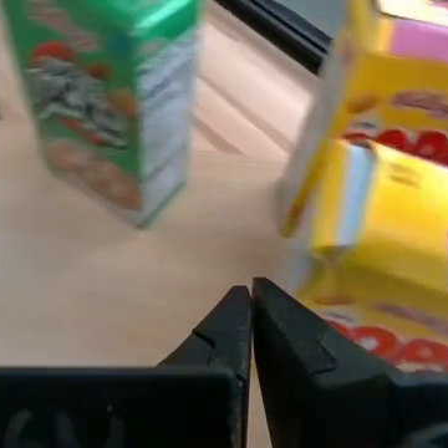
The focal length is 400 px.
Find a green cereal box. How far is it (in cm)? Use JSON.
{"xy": [102, 50], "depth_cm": 14.7}
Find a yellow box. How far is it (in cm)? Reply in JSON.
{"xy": [443, 69], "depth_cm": 13.6}
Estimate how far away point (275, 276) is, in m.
0.222
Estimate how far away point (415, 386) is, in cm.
3.5
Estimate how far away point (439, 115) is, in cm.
15.0
